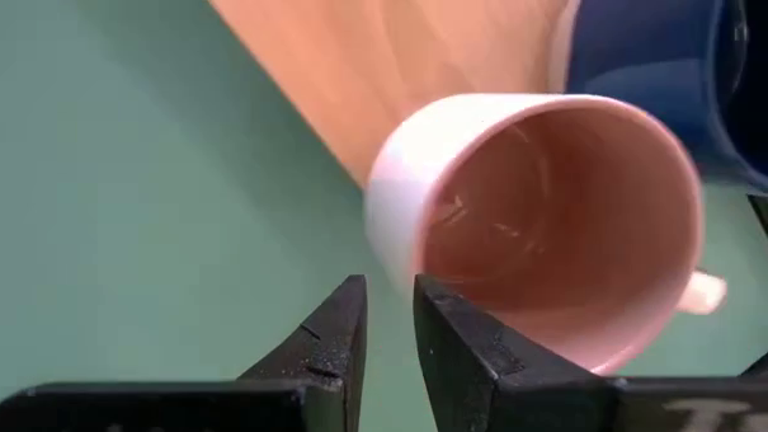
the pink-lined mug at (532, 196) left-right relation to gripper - Right
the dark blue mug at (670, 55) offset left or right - Right 3.9 inches
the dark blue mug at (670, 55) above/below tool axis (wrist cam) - Up 2.4 inches
